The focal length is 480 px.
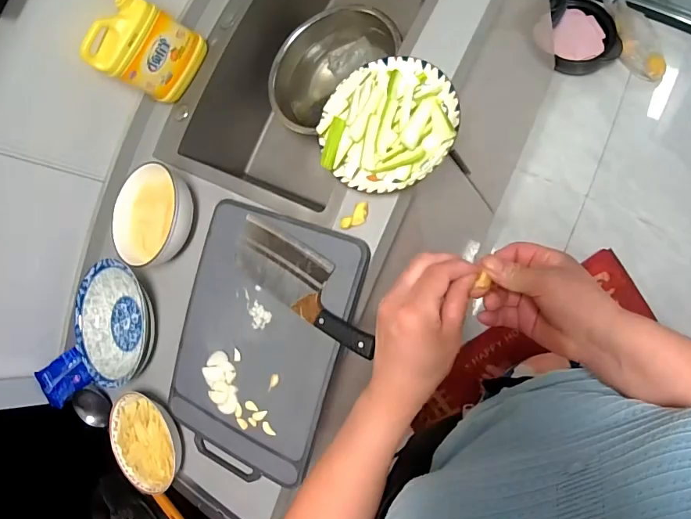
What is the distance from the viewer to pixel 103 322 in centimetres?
87.0

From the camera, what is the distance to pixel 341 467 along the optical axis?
35.2 cm

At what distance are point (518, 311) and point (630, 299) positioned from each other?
101.0 cm

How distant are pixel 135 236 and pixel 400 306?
618mm

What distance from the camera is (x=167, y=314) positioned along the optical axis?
2.668 ft

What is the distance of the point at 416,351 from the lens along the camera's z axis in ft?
1.13

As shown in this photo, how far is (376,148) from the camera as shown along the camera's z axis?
2.007 ft

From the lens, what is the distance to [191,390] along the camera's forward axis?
75.9 centimetres

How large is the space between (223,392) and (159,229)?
293 mm

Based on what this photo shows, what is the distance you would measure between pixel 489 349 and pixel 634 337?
41.62 inches

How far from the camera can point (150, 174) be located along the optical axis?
77.5cm

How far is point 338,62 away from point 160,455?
0.80 m

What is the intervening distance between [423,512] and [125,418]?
71.2 centimetres

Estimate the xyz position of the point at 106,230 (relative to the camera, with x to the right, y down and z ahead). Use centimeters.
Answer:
(-51.0, -6.6, 92.4)

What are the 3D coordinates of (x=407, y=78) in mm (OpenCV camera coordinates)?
(78, -249, 624)

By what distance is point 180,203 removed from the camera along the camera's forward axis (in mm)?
732

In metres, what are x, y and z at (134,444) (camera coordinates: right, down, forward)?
(-0.380, 0.307, 0.736)

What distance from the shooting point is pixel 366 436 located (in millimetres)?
352
